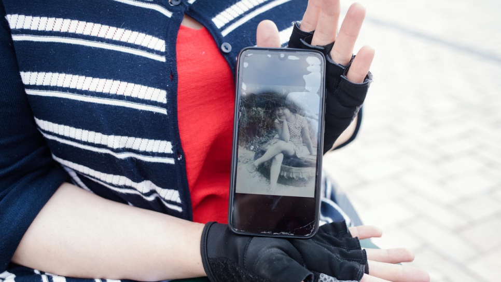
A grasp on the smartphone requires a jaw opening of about 7.4 centimeters.
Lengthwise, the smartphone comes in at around 15.6 centimeters.
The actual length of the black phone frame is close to 15.7 centimeters.
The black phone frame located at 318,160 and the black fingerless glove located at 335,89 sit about 6.3 centimeters from each other.
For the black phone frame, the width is 7.4 centimeters.
